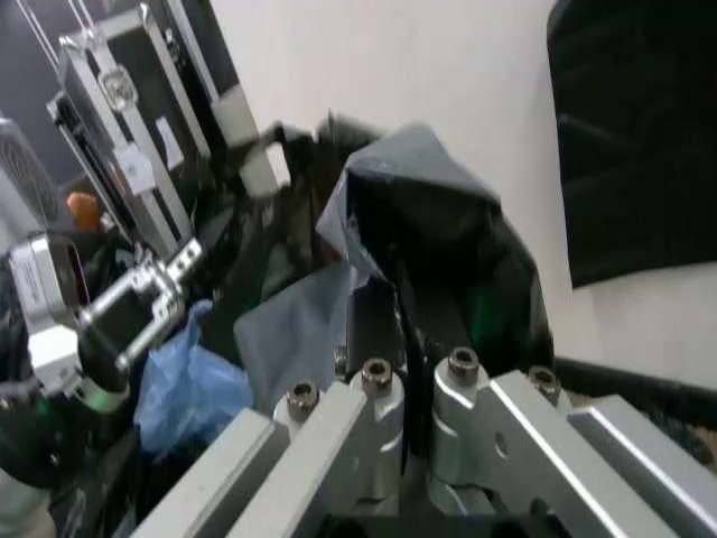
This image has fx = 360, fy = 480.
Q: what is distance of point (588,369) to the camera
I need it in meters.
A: 0.552
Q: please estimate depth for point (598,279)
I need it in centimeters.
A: 44.5
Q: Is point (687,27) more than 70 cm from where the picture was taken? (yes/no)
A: No
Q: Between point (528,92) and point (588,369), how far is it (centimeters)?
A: 32.8
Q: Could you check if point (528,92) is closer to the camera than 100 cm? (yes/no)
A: Yes
